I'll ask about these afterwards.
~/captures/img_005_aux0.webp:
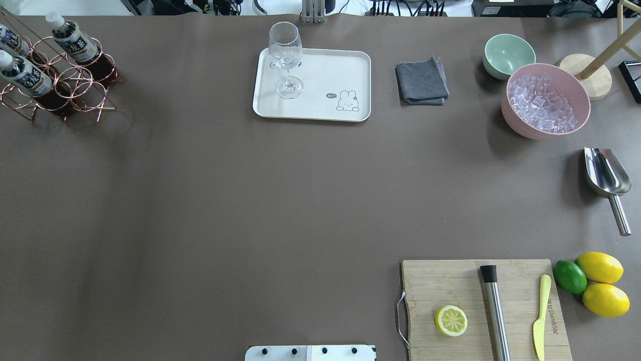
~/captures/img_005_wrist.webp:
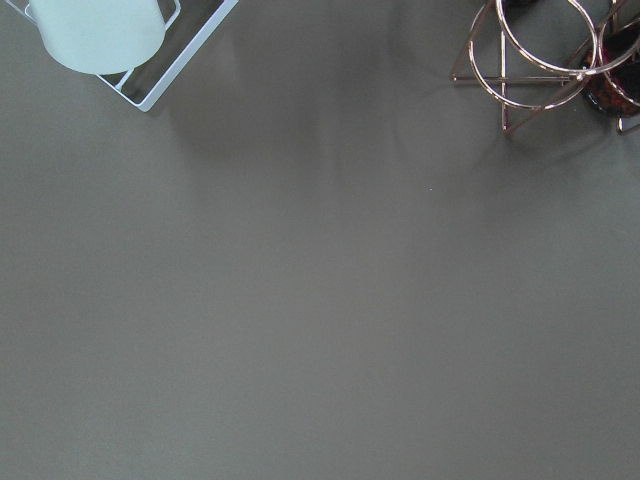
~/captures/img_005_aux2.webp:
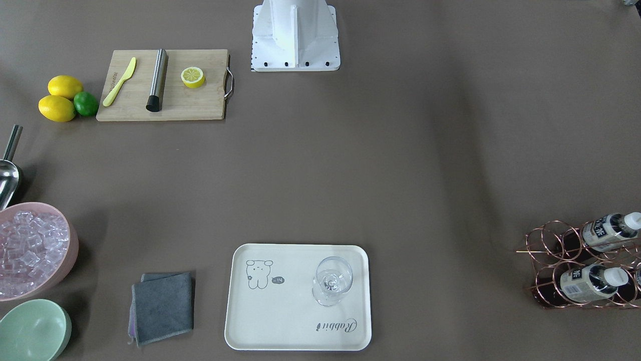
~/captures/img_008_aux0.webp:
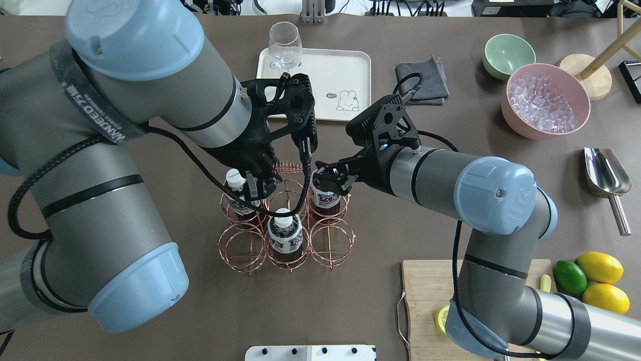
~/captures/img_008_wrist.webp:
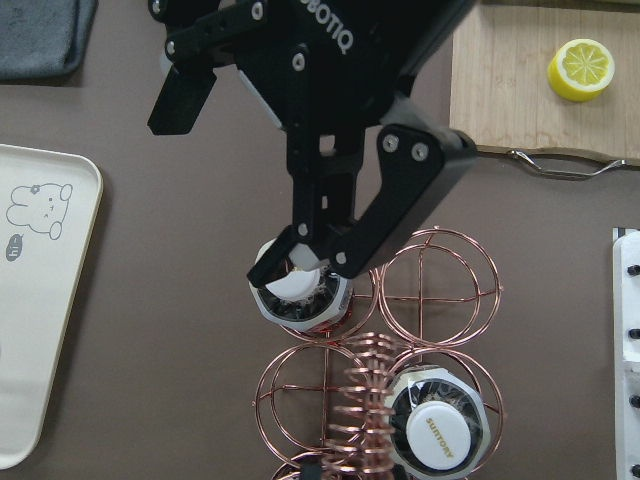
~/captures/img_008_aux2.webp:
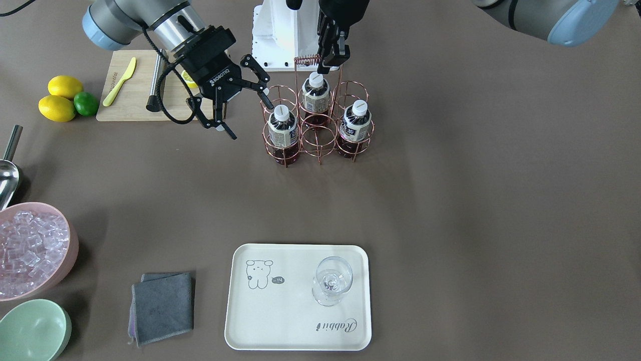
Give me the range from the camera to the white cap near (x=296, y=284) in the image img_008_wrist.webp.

0.321 m.

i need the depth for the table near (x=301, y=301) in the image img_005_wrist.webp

0.370 m.

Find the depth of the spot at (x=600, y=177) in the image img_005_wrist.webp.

0.366 m.

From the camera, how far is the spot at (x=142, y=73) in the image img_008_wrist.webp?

0.508 m.

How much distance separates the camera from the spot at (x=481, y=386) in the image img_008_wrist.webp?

0.439 m.

